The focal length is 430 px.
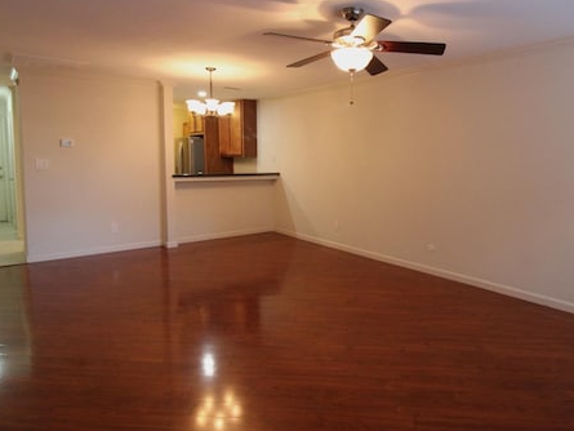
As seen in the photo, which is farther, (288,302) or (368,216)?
(368,216)

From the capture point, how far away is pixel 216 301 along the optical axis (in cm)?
408

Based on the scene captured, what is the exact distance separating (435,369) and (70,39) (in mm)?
4011

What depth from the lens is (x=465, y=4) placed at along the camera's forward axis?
2.81 metres

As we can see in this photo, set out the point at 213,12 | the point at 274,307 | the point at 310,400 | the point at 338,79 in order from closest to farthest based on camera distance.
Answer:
the point at 310,400, the point at 213,12, the point at 274,307, the point at 338,79

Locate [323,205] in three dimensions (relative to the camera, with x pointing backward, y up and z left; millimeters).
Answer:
(-6476, 146, -557)

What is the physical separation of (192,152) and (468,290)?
594 centimetres

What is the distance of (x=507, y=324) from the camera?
341cm

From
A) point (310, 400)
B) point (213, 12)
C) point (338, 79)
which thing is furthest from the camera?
point (338, 79)

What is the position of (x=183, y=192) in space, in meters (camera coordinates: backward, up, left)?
(-6.67, 0.34, 1.54)

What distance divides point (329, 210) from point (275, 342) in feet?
11.3

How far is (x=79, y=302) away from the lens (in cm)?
408

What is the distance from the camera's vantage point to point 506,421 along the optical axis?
216cm

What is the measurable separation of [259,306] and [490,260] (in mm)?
2361

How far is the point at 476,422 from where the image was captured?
2.16 meters

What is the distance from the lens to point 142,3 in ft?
9.73

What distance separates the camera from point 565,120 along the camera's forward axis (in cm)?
354

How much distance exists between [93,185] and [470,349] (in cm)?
498

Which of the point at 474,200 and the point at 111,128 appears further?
the point at 111,128

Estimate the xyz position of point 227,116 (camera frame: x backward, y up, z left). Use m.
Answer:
(-7.87, 1.78, 1.05)

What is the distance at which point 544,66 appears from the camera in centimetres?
366

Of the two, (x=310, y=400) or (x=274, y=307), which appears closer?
(x=310, y=400)

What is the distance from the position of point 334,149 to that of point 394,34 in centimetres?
271
